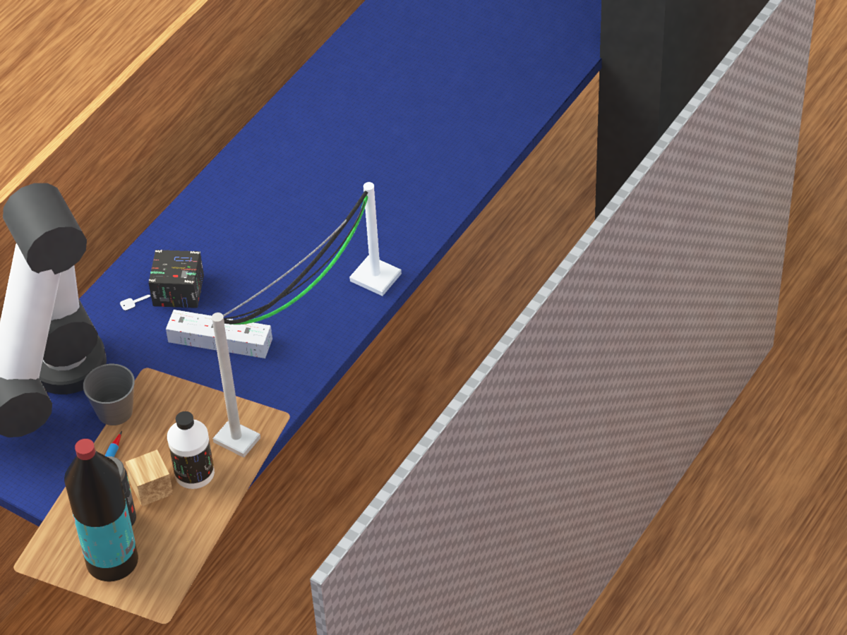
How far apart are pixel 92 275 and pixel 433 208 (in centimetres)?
73.1

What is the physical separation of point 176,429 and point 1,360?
0.324 meters

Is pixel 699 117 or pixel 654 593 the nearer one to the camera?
pixel 699 117

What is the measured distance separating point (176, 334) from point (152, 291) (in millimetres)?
104

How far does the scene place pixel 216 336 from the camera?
3.756 meters

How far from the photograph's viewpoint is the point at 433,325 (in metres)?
5.307

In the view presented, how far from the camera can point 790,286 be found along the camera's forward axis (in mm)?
5347

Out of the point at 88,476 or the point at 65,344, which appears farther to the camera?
the point at 65,344

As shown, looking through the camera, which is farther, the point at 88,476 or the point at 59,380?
the point at 59,380

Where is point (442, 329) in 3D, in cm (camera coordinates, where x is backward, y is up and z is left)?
(-529.7, -2.9, -4.3)

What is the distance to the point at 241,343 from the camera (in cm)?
408.4

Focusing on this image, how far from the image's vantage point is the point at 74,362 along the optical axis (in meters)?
4.020

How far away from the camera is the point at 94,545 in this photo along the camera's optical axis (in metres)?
3.718

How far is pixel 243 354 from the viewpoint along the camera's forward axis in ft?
13.470

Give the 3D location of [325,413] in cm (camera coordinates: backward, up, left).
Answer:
(-514.8, -21.7, 22.0)

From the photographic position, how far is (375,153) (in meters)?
4.429

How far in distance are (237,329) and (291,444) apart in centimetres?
103.1
